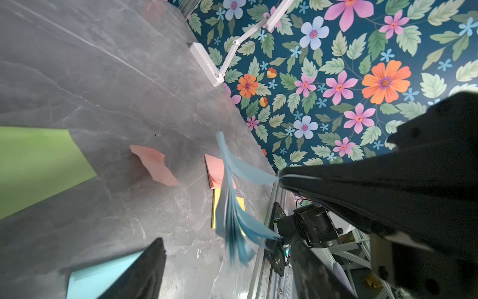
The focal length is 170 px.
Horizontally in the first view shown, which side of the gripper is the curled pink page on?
left
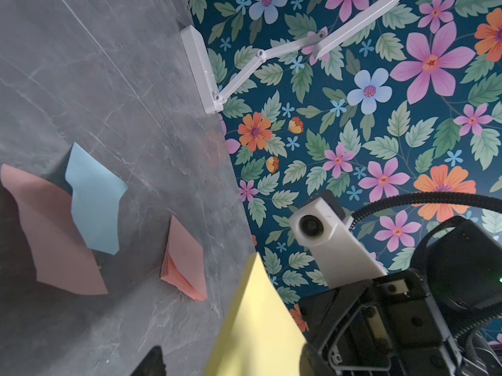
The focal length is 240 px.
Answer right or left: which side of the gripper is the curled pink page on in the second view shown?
left
